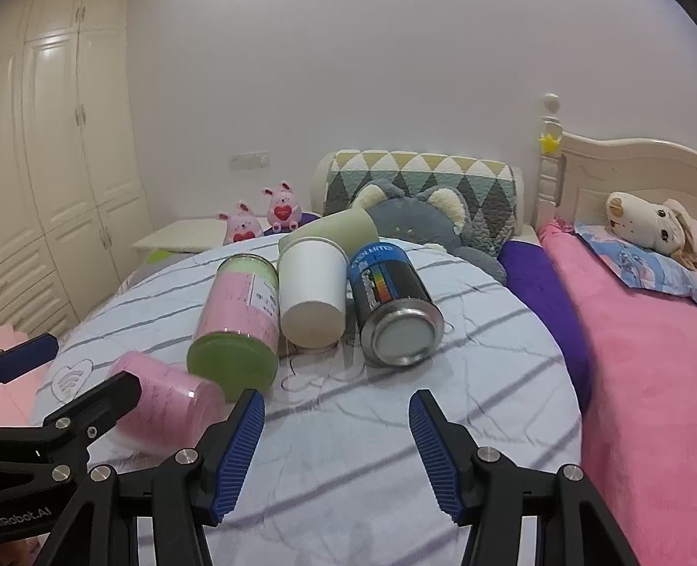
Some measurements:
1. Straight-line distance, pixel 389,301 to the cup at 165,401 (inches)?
6.2 in
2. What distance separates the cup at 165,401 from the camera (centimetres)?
14.3 cm
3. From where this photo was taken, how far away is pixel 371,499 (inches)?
5.4 in
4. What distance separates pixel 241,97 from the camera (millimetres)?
1202 mm
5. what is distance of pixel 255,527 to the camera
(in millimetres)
123 mm
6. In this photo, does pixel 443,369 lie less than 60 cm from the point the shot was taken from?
Yes
